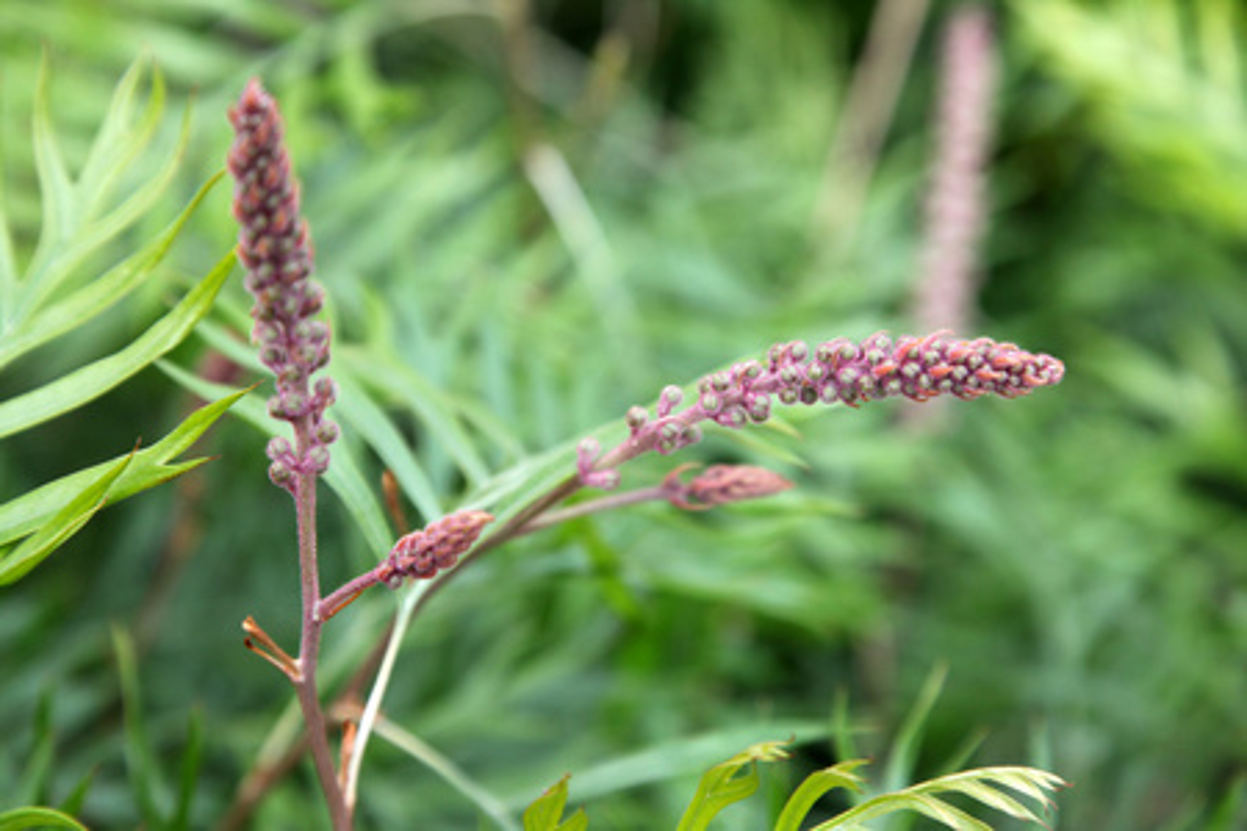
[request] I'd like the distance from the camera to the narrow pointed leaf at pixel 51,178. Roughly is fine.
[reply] 12in
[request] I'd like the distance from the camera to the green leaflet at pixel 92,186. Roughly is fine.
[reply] 12in
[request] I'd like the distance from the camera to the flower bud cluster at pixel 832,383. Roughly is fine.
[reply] 10in
